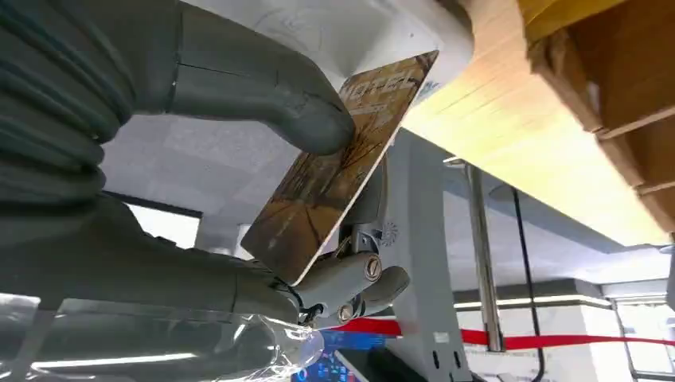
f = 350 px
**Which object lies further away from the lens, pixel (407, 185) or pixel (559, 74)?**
pixel (407, 185)

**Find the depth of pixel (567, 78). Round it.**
9 centimetres

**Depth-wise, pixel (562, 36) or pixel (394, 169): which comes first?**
pixel (562, 36)

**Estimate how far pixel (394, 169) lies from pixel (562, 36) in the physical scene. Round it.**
127 centimetres

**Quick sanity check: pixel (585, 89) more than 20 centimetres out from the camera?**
nope

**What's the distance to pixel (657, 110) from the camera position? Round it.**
9 centimetres

